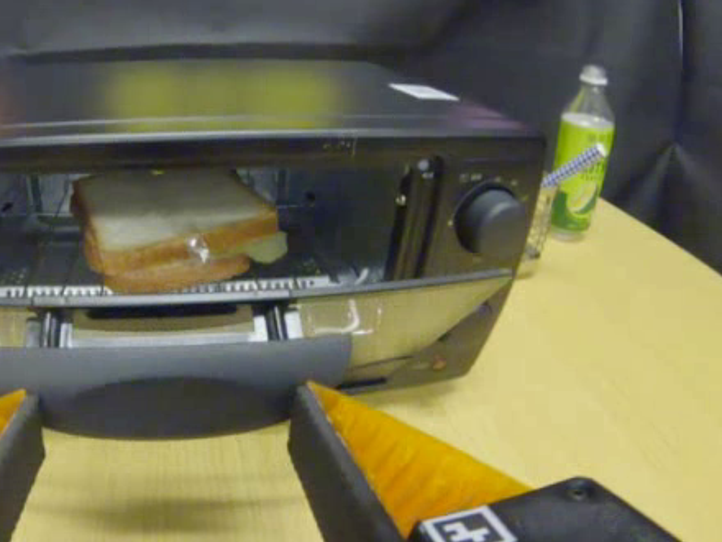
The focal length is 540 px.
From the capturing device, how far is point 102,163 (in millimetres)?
181

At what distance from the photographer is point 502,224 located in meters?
0.244

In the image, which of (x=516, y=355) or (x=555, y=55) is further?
(x=555, y=55)

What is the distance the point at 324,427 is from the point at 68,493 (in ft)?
0.548

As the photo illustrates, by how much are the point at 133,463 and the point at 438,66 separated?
2.653 ft

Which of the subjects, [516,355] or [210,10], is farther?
[210,10]

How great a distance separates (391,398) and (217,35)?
0.648 meters

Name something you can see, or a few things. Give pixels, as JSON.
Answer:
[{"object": "round pale wood counter", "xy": [668, 368]}]

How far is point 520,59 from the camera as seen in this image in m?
0.874

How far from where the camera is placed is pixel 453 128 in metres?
0.234

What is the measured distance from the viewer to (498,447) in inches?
11.49

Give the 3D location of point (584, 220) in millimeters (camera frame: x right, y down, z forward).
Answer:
(259, -54, 571)

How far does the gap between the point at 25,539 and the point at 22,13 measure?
0.765 metres

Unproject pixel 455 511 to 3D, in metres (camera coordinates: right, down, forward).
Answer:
(0.023, 0.055, 0.099)

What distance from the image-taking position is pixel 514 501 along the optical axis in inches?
3.68

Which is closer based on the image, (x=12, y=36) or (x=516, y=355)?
(x=516, y=355)

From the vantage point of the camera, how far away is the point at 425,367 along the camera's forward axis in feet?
1.046

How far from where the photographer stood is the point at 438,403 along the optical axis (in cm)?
32.2
